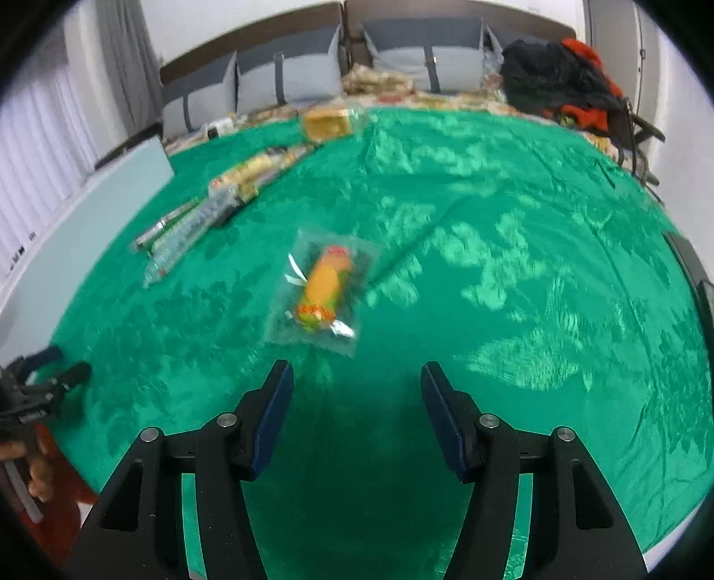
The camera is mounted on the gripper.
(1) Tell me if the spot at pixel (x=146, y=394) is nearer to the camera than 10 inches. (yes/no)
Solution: yes
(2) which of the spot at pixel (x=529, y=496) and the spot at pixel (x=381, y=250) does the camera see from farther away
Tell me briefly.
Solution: Farther: the spot at pixel (x=381, y=250)
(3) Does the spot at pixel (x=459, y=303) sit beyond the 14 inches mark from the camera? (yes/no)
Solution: no
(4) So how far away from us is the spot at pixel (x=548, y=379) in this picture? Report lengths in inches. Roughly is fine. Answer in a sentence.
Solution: The depth is 5 inches.
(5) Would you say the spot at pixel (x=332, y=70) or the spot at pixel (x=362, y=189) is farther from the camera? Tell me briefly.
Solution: Probably the spot at pixel (x=332, y=70).
